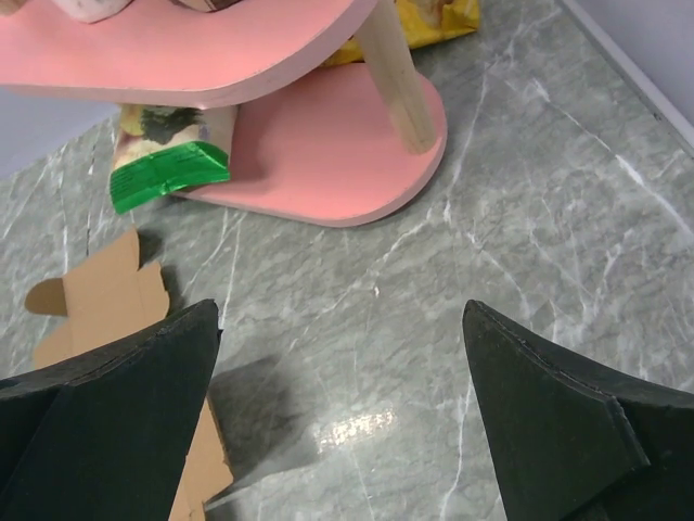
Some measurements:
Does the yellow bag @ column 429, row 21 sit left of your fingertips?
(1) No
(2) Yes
(1)
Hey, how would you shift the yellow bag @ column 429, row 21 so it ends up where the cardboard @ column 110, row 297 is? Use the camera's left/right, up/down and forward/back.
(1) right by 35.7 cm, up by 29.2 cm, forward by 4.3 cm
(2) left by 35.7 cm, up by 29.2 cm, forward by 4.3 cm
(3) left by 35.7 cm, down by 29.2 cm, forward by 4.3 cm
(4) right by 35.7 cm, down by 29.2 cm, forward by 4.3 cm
(3)
